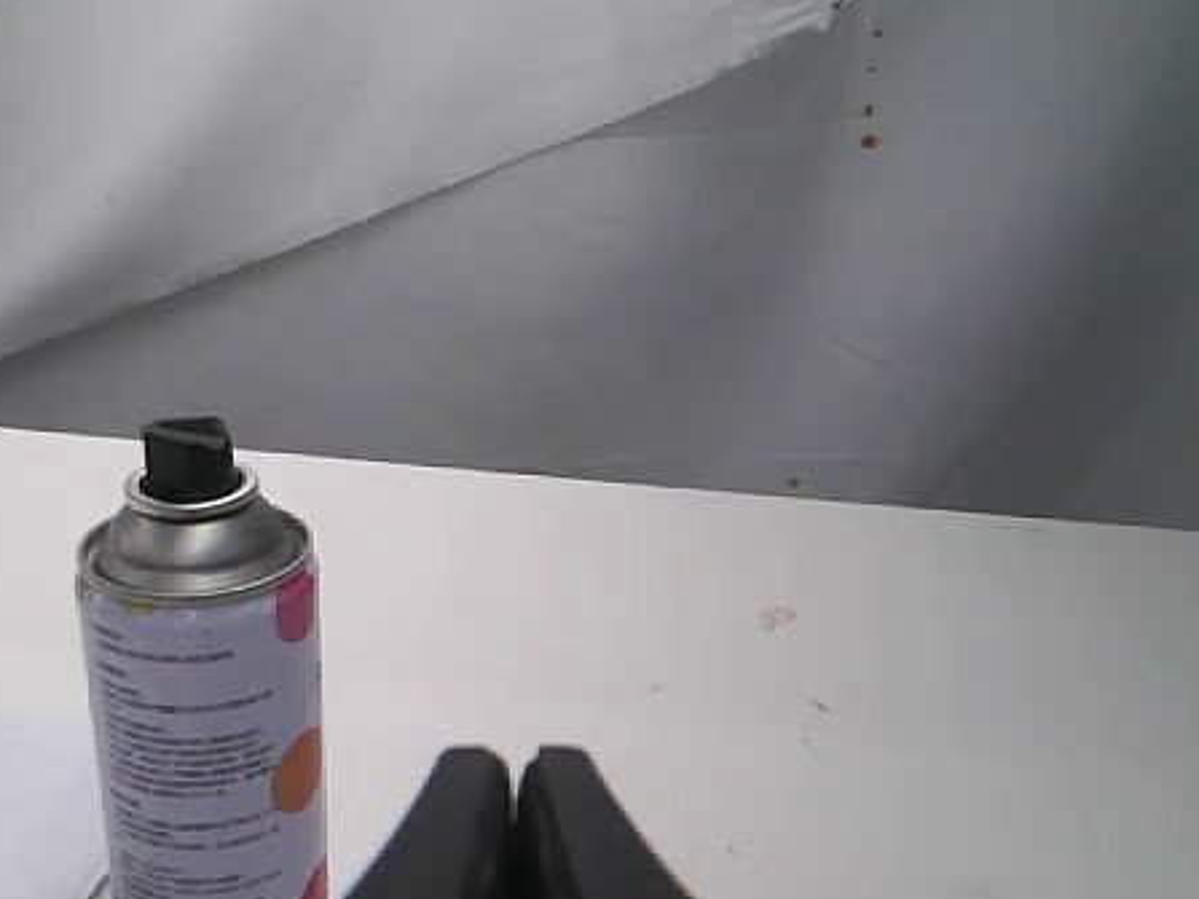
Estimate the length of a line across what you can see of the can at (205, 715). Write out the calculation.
True size ≈ 5.9 cm
Edge pixels: (92, 721), (320, 710)
Apparent size = √((320 - 92)² + (721 - 710)²) = 228 px
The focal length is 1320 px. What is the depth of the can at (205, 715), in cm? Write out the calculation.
Depth = focal length × true size / apparent size = 1320 × 5.9 / 228 = 34.2 cm
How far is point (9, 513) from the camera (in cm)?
64.8
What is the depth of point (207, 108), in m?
0.90
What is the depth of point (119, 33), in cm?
88.9
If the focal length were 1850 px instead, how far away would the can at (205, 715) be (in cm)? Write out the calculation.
Depth = focal length × true size / apparent size = 1850 × 5.9 / 228 = 47.9 cm
